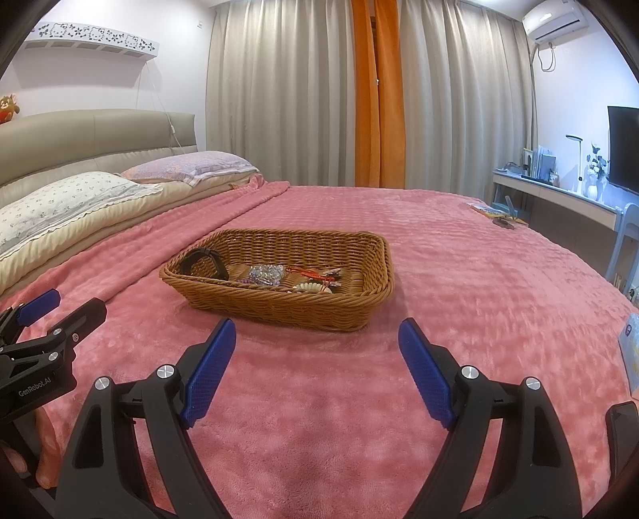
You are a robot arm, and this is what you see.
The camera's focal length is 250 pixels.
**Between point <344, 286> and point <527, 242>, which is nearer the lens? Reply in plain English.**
Closer: point <344, 286>

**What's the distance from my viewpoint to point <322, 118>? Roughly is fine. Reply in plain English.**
Somewhere near 70 in.

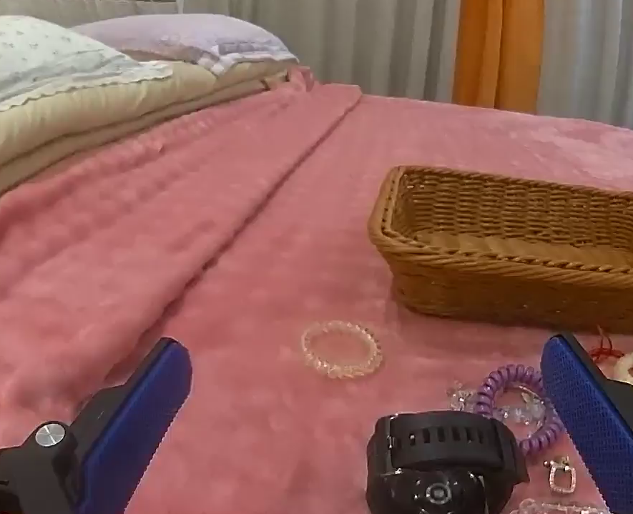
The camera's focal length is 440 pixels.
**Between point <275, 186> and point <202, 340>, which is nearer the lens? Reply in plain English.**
Closer: point <202, 340>

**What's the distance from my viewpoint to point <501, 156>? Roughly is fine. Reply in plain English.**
Somewhere near 28 in.

